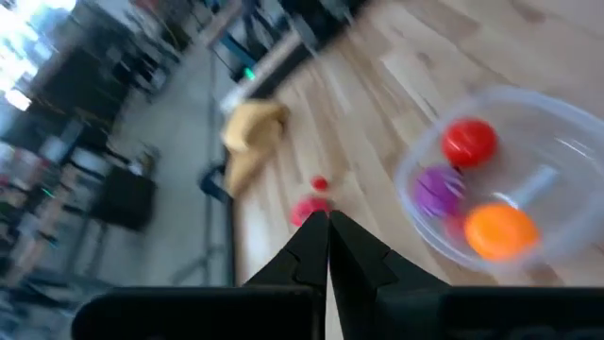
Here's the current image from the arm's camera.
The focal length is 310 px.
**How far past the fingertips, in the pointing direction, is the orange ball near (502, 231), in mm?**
123 mm

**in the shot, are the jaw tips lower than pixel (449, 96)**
Yes

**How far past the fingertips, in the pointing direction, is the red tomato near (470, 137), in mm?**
204 mm

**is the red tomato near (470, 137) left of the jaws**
No

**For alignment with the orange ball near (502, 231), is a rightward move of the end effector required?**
Yes

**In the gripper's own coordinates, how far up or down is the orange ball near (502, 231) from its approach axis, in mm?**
Down 76 mm

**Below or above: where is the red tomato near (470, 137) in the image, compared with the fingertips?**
Above

